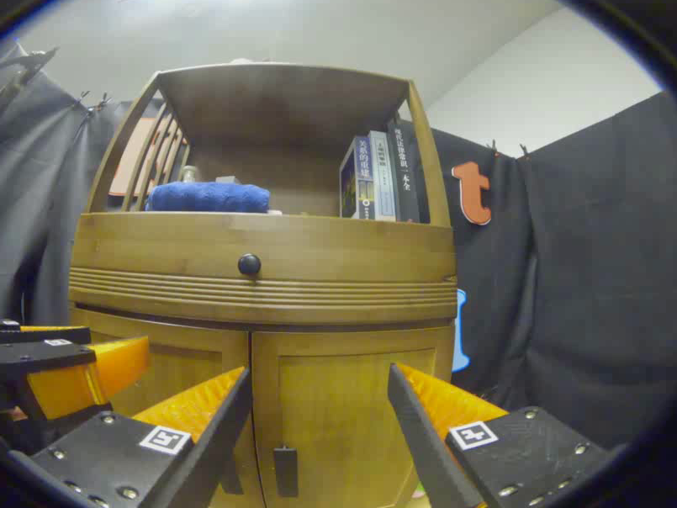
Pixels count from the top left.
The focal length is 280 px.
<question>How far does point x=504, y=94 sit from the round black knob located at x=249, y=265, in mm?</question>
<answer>1956 mm</answer>
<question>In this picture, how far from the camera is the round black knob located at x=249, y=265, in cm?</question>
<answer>27.8 cm</answer>
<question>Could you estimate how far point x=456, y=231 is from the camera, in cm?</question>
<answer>85.0 cm</answer>
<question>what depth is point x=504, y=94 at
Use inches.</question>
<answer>48.2 in</answer>
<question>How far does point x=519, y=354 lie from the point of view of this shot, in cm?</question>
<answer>83.7 cm</answer>
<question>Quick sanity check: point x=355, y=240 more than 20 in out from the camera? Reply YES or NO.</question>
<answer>NO</answer>
